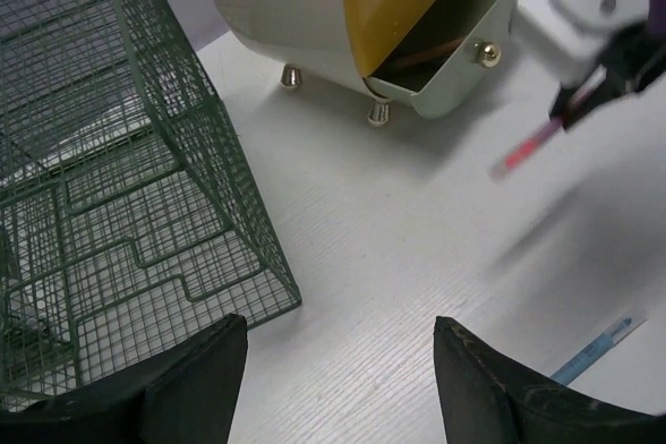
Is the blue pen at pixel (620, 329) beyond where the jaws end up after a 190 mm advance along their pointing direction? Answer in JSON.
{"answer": false}

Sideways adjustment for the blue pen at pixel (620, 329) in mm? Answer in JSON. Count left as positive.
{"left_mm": -218}

